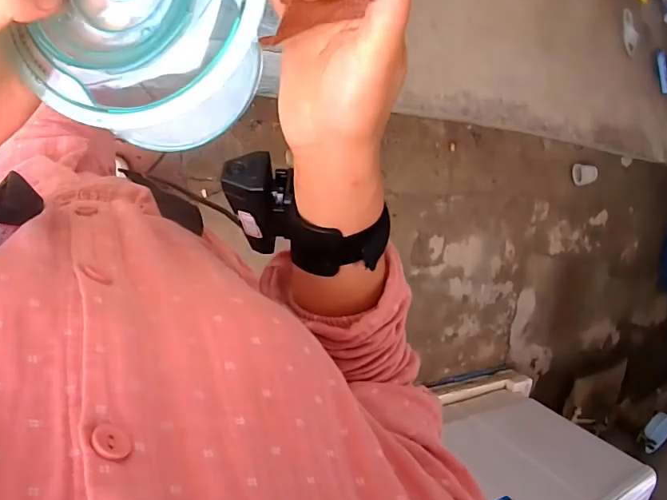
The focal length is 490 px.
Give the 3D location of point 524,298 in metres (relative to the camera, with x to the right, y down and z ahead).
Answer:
(0.843, 0.209, 2.005)

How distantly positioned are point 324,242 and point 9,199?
188 millimetres

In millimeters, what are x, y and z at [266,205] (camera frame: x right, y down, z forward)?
(-41, -27, 300)

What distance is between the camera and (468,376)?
6.168 ft

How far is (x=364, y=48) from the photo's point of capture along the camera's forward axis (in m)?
0.210

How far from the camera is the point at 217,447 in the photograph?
0.175 m

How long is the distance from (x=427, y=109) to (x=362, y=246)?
4.069 ft

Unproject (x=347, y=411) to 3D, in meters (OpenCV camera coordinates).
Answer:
(0.011, 0.078, 0.233)

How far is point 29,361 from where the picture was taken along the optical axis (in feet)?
0.521

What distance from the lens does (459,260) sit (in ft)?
5.688

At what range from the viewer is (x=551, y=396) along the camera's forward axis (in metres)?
2.210

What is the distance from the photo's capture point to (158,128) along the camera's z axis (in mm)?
217

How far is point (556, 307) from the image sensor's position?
2167 millimetres

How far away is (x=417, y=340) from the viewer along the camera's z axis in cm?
174.8
